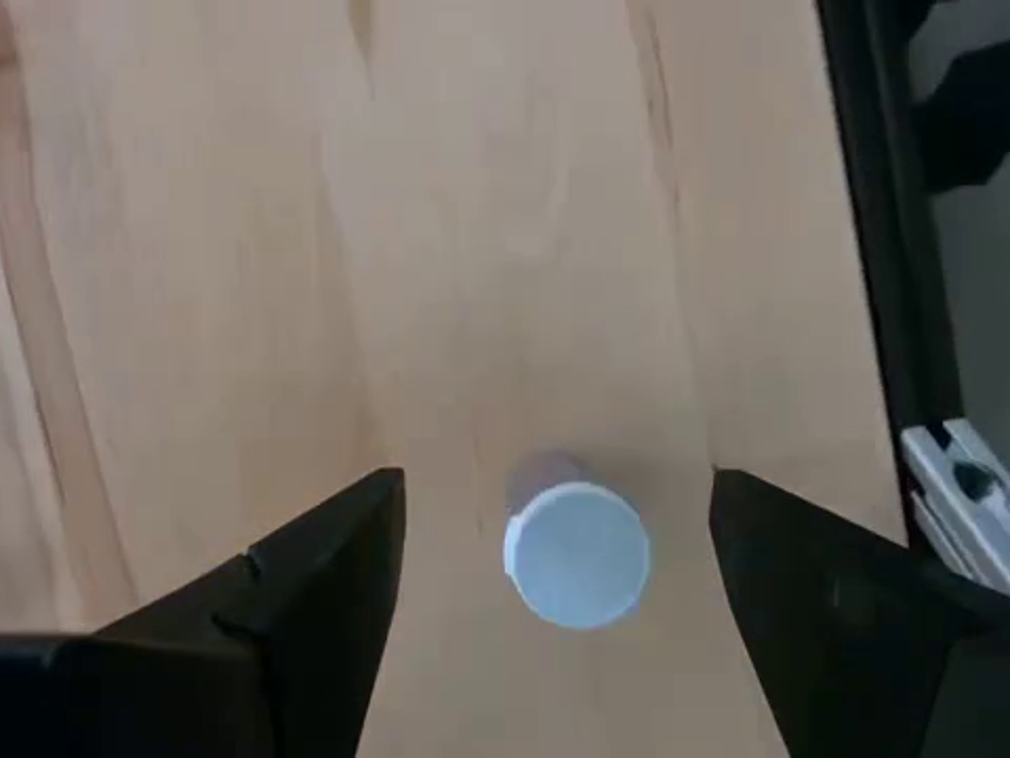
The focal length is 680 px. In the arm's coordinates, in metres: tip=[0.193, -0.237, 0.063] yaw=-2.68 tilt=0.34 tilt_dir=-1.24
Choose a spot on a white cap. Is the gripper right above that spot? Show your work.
White cap: pixel (577, 540)
Spot straight below the gripper: (556, 481)
Error right in the picture ≈ 0.004 m
Error up in the picture ≈ -0.011 m
Picture right, in the arm's axes = (cos(yaw), sin(yaw)) = (cos(-2.68), sin(-2.68)) = (-0.895, -0.445)
Picture up, in the arm's axes = (-sin(yaw), cos(yaw)) = (0.445, -0.895)
Move = error right · picture right + error up · picture up = 0.004 · (-0.895, -0.445) + (-0.011) · (0.445, -0.895) = (-0.008, 0.008) m
New position = tip + move = (0.193, -0.237) + (-0.008, 0.008) = (0.185, -0.229) m
Distance to move = √((-0.008)² + 0.008²) = 0.011 m
Lined up (within 0.02 m)? 0.011 < 0.02, so yes
